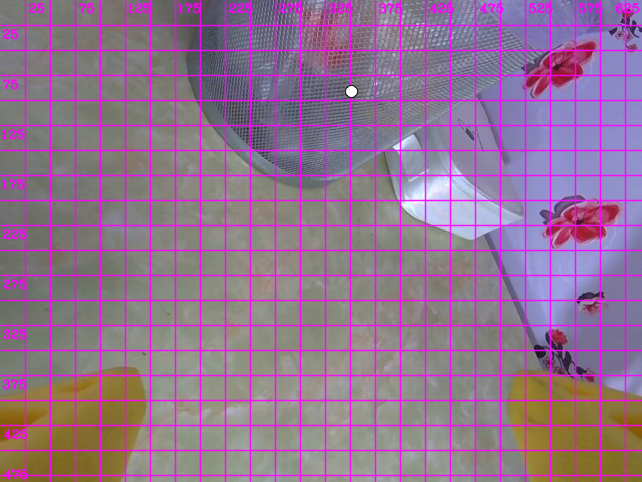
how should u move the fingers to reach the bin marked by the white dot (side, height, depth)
1.8cm to the right, then 2.4cm up, then 26.4cm forward
